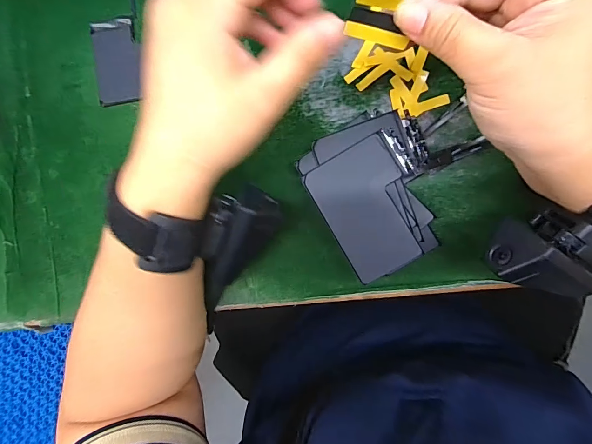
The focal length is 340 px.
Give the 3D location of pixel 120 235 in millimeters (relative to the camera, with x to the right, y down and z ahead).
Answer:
(-95, 7, 181)

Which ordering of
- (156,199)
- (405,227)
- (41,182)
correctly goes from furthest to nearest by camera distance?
(41,182) > (405,227) > (156,199)

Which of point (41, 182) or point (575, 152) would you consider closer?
point (575, 152)

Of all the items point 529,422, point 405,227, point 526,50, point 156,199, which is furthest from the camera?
point 529,422

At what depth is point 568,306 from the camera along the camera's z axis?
11.46 inches

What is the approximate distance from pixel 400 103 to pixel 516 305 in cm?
23.1

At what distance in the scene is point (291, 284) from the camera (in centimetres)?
26.8

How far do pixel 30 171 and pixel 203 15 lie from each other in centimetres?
25.1

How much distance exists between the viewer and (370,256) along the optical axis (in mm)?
232

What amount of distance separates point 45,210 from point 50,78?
0.114 m

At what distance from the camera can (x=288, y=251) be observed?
0.883 feet

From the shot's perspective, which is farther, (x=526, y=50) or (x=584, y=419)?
(x=584, y=419)

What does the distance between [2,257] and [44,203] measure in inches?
2.52

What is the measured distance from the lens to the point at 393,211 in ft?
0.750

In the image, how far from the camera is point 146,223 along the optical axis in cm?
17.5

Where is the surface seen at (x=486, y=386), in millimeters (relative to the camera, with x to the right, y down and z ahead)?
(170, 147, 300)

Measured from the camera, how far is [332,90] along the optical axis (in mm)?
260

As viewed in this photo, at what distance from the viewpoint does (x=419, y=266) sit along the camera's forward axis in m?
0.257

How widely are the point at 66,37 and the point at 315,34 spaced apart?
26.4 centimetres

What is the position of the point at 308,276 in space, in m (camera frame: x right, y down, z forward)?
(0.010, 0.043, 0.267)

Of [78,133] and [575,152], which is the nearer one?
[575,152]

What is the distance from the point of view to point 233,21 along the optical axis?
14.1 centimetres

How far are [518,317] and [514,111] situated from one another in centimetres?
25.3
